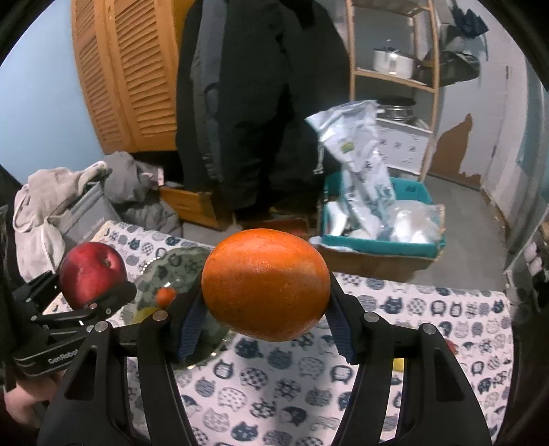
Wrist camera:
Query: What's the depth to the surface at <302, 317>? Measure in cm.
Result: 8.2 cm
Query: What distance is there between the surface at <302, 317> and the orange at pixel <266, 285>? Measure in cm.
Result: 2.2 cm
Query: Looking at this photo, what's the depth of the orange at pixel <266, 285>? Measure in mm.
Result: 79 mm
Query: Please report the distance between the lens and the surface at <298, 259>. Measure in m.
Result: 0.084 m
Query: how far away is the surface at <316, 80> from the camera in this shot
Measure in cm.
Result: 44.3 cm
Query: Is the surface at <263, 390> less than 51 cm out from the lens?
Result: Yes
